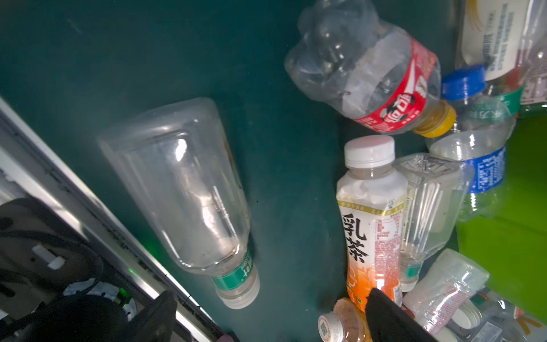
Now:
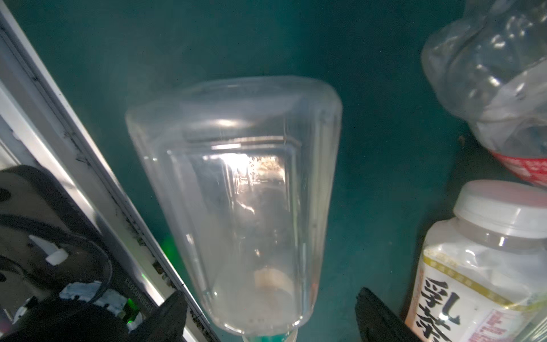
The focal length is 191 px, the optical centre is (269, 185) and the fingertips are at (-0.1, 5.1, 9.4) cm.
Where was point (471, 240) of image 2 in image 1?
[357, 179]
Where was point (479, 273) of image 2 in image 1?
[365, 199]
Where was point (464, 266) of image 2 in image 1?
[358, 198]
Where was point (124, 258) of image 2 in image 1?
[112, 259]
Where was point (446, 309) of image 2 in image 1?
[357, 232]
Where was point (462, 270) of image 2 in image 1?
[357, 201]
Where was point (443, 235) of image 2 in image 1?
[342, 182]
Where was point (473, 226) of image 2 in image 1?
[356, 169]
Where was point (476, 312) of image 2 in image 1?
[370, 226]
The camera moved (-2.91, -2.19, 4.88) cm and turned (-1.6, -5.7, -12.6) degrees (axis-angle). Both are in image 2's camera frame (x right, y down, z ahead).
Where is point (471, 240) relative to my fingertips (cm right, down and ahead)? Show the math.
In image 1: (357, 179)
Lens distortion: small
Without the rotation = (357, 179) rotated by (1.6, 5.7, 12.6) degrees = (381, 196)
Shift in x = 381 − 471 = -90 px
Pixels from centre = 381 − 269 = 112 px
Depth = (focal length × move right − pixels from centre × move ahead) / shift = (191 × (-2.91) − 112 × 4.88) / (-90) = (-555.81 − 546.56) / (-90) = -1102.37 / (-90) = 12.2 cm
Right of the camera ≈ 12.9 cm
Down from the camera ≈ 3.2 cm
Offset = (right, down, depth) − fingertips = (12.9, 3.2, 12.2) − (-0.1, 5.1, 9.4) = (13.0, -1.9, 2.8) cm
Is that point where the fingertips would close? no
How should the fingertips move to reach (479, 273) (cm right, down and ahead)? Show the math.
In image 1: (365, 199)
Lens distortion: small
Without the rotation = (365, 199) rotated by (1.6, 5.7, 12.6) degrees = (384, 218)
Shift in x = 384 − 479 = -95 px
Pixels from centre = 384 − 269 = 115 px
Depth = (focal length × move right − pixels from centre × move ahead) / shift = (191 × (-2.91) − 115 × 4.88) / (-95) = (-555.81 − 561.2) / (-95) = -1117.01 / (-95) = 11.8 cm
Right of the camera ≈ 13.0 cm
Down from the camera ≈ 5.0 cm
Offset = (right, down, depth) − fingertips = (13.0, 5.0, 11.8) − (-0.1, 5.1, 9.4) = (13.1, -0.1, 2.4) cm
Is that point where the fingertips would close? no
